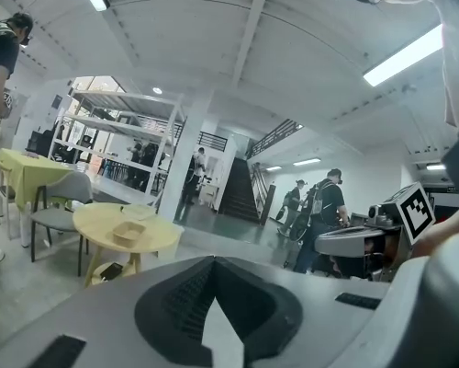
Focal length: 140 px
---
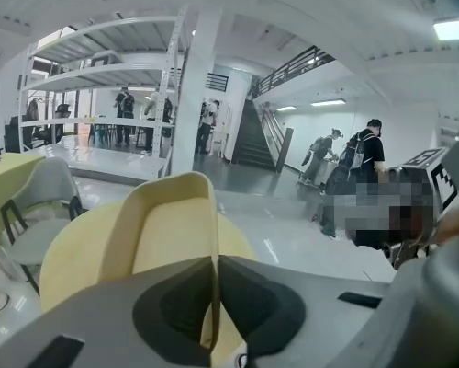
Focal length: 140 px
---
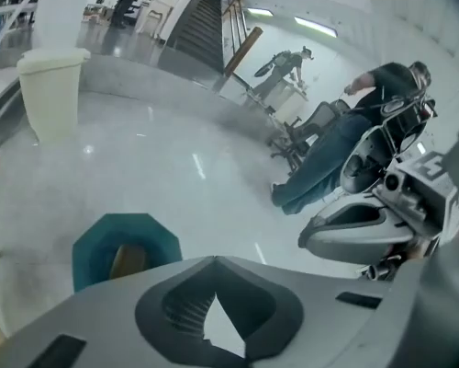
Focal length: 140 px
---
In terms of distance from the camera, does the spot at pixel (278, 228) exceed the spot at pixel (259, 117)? No.
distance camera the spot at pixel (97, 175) 0.47 m.
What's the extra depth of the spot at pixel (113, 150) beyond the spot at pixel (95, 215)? 0.18 m.
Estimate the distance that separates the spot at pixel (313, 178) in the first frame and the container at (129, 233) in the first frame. 4.98 m.
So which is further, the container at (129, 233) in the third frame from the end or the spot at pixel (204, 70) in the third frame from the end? The spot at pixel (204, 70) in the third frame from the end.
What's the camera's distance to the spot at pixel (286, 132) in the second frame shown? 3.58 m.
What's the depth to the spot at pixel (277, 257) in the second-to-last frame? 1.29 m.
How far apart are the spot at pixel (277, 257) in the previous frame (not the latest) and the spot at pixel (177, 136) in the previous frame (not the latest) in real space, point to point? 1.63 m.
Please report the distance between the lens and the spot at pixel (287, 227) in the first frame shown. 3.55 m.
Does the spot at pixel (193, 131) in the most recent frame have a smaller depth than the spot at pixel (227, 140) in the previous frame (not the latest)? Yes.
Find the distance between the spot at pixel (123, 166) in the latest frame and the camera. 0.58 m.
